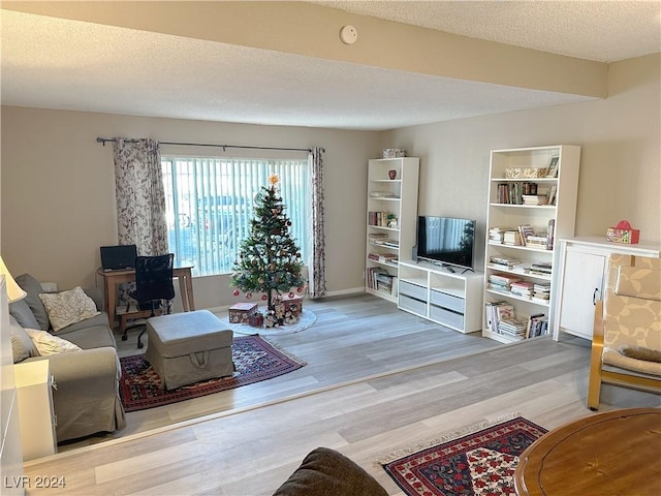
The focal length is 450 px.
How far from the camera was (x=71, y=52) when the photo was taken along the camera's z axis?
2.58m

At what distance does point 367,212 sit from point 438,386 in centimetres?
398

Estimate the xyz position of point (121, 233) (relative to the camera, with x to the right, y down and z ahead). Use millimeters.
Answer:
(-2390, -171, 5148)

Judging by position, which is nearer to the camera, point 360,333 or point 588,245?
point 588,245

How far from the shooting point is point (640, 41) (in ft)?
10.6

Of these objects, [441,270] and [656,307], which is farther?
[441,270]

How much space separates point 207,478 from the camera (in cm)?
219

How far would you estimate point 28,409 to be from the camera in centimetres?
230

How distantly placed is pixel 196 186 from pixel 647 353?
4.80m

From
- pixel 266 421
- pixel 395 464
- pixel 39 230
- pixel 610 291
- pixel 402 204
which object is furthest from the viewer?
pixel 402 204

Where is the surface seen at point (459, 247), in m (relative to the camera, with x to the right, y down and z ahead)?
(1.49, -0.01, 5.21)

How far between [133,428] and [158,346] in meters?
0.74

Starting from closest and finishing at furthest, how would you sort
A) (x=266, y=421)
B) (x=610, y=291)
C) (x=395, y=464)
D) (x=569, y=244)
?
(x=395, y=464)
(x=266, y=421)
(x=610, y=291)
(x=569, y=244)

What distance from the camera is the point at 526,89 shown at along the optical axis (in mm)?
3508

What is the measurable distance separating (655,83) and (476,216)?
6.91 feet

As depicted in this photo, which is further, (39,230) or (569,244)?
(39,230)

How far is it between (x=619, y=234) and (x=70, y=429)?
4.18m

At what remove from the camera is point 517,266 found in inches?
181

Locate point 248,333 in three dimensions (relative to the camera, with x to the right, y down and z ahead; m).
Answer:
(-0.91, 0.94, 4.98)

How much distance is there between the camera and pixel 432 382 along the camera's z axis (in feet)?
10.5

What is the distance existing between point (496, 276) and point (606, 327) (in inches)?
64.5

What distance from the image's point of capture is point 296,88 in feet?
11.4

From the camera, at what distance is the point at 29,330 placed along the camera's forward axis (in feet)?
9.84
